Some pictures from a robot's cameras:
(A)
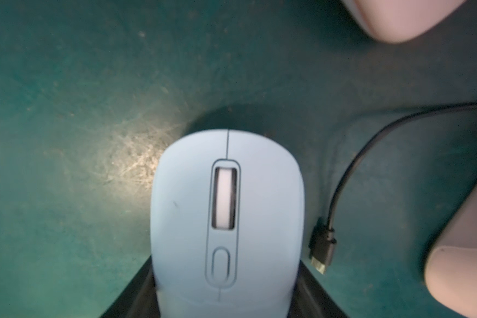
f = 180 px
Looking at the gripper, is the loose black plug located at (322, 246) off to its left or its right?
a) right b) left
a
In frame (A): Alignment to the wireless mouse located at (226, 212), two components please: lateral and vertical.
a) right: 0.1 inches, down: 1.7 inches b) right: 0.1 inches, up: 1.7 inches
b
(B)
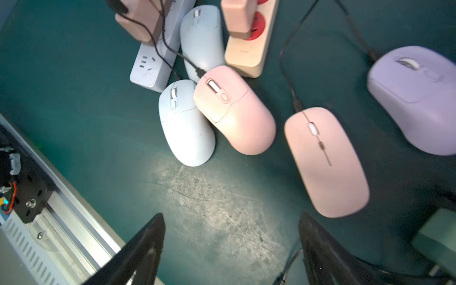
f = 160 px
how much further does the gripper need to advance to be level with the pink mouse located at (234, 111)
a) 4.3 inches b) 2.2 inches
a
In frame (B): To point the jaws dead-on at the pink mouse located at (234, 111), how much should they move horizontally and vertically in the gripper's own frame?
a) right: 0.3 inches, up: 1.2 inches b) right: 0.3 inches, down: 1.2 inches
a
